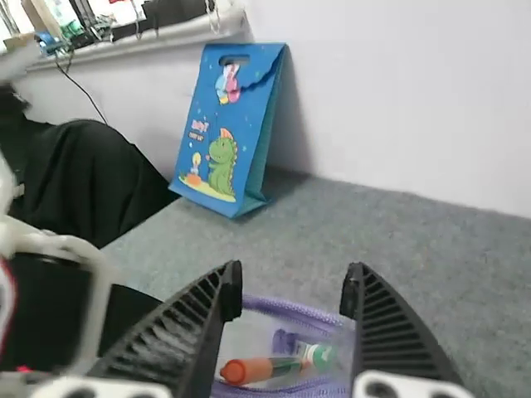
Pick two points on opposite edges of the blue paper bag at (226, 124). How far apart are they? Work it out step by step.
Real size ≈ 27.1 cm
Edges: (216, 211), (236, 44)
Size in the image = sqrt((236 - 216)^2 + (211 - 44)^2) = 168 px
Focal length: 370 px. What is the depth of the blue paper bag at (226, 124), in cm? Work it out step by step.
Distance from the camera = focal length * real size / size in the image = 370 * 27.1 / 168 = 59.7 cm
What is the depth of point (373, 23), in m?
0.440
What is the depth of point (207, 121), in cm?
64.0
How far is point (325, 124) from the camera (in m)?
0.568
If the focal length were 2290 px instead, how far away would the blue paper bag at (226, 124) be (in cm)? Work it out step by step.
Distance from the camera = focal length * real size / size in the image = 2290 * 27.1 / 168 = 369.4 cm
